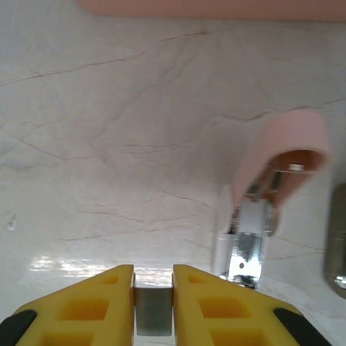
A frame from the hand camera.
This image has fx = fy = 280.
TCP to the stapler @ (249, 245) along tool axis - 0.046 metres
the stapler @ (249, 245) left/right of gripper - right
